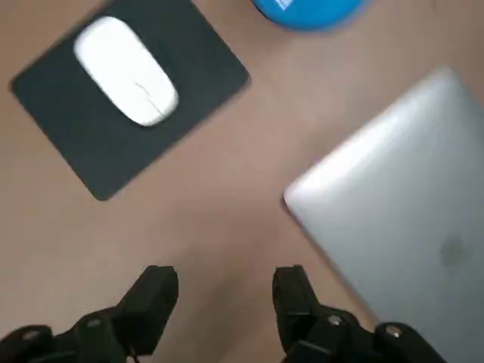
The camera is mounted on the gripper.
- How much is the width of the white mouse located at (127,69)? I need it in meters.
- 0.061 meters
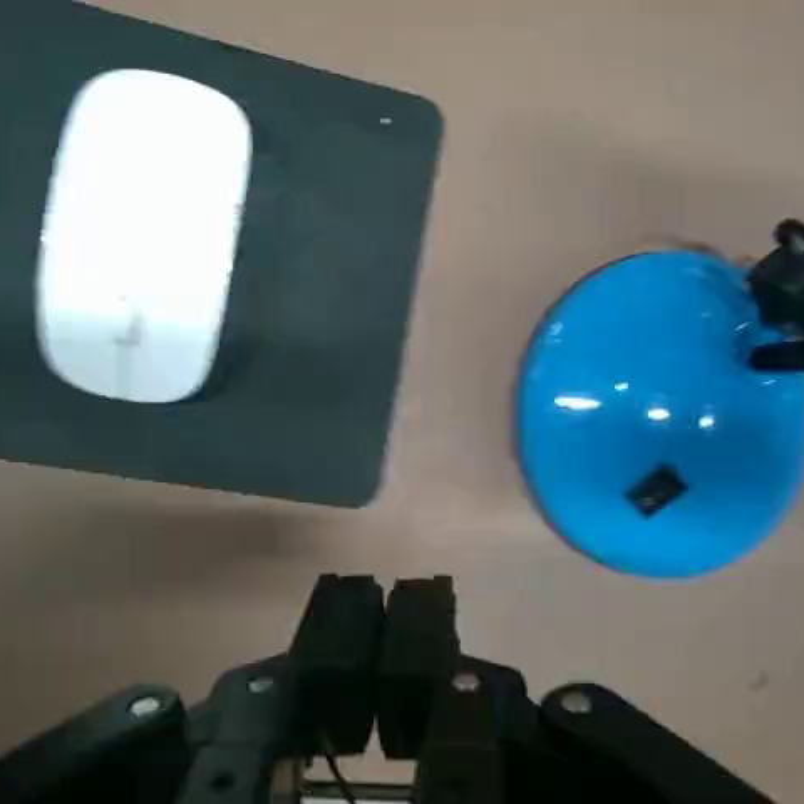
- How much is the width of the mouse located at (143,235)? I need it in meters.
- 0.062 meters
